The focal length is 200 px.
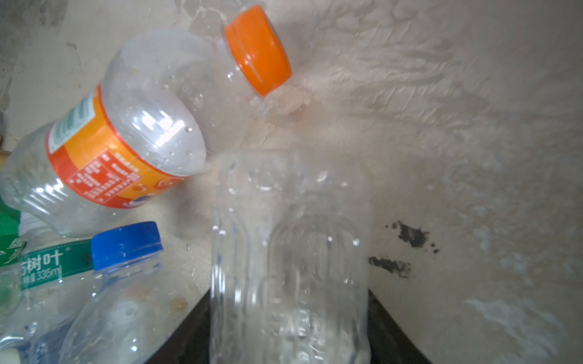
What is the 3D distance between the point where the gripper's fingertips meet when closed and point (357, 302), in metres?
0.04

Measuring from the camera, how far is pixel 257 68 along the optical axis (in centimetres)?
8.3

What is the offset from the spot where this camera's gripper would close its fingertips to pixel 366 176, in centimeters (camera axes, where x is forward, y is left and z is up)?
(1.1, -4.1, 5.2)

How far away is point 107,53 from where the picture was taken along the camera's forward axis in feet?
0.57

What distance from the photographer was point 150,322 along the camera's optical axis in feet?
0.31

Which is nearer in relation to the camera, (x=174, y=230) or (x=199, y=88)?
(x=199, y=88)

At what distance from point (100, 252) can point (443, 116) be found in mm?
177

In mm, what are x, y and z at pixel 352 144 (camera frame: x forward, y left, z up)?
(109, -34, 17)

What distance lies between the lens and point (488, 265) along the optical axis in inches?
3.52

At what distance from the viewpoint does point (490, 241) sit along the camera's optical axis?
0.09 metres

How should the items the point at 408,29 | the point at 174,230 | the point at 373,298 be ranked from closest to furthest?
the point at 373,298, the point at 408,29, the point at 174,230

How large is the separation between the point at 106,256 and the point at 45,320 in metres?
0.05

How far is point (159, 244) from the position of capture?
4.66 inches

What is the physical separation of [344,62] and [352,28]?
1.8 cm

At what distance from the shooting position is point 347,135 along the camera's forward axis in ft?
0.36

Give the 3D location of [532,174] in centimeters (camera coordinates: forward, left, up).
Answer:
(8.6, -10.2, 0.2)

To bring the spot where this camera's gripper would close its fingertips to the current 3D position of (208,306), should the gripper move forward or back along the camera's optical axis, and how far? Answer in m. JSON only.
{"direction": "back", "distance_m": 0.018}

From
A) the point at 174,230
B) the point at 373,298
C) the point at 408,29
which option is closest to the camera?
the point at 373,298

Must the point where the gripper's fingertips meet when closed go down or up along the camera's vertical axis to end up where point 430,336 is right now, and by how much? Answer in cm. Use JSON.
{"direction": "down", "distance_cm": 1.7}

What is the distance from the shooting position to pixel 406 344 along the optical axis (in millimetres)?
62

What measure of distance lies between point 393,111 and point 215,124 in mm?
89

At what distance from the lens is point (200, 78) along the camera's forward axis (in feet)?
0.29

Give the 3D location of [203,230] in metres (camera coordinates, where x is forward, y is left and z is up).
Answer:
(0.137, 0.056, -0.032)

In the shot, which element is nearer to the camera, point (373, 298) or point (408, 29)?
point (373, 298)

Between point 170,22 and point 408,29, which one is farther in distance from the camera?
point 170,22
